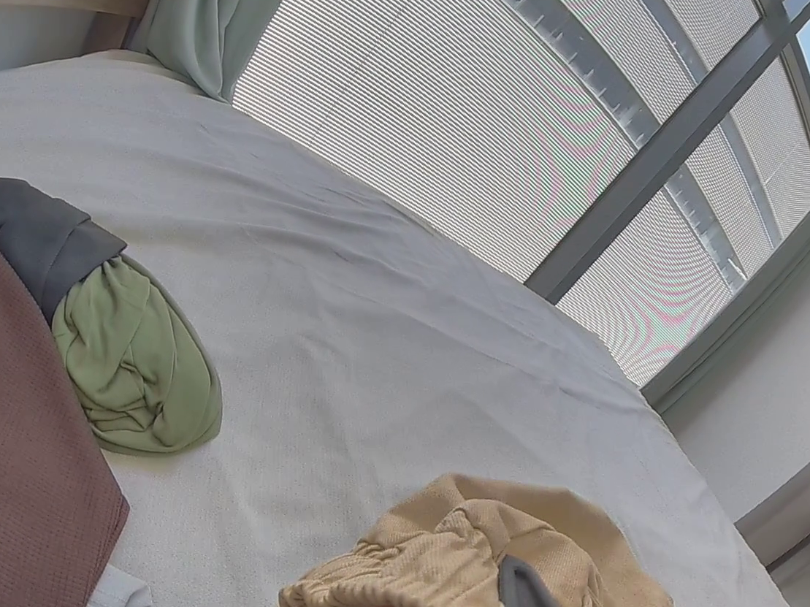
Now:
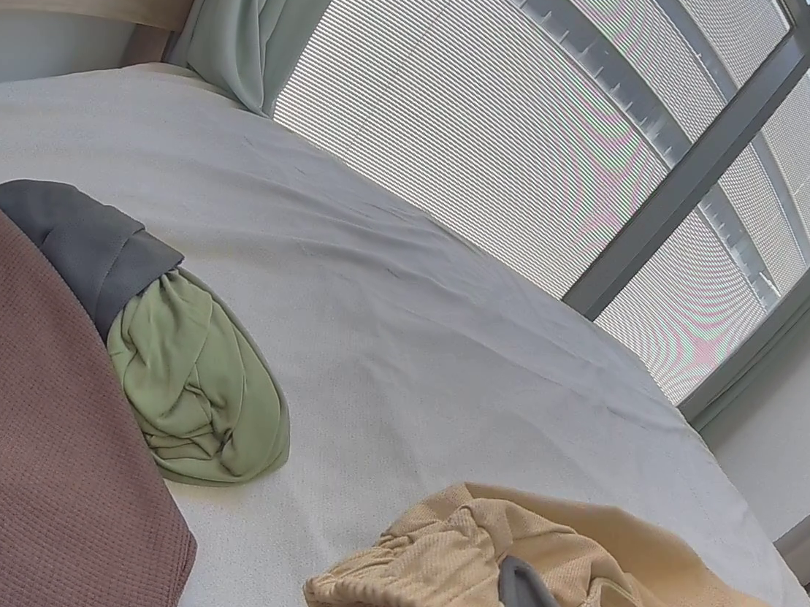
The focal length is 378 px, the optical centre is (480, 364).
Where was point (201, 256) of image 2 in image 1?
[145, 243]
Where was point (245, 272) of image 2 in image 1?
[189, 258]
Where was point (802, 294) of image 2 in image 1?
[766, 278]
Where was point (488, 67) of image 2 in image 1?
[449, 51]
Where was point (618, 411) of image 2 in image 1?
[571, 392]
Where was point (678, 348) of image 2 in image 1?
[643, 331]
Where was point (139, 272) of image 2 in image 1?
[83, 259]
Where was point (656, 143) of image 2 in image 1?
[629, 128]
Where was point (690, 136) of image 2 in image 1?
[659, 119]
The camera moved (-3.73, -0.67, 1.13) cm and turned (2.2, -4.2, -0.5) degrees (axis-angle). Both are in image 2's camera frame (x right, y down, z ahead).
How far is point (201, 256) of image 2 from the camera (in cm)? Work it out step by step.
In image 1: (145, 243)
Lens distortion: too large to triangulate
Depth by eye ≈ 28.0 cm
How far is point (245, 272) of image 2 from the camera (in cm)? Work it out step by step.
In image 1: (189, 258)
Lens distortion: too large to triangulate
Depth by eye ≈ 31.0 cm
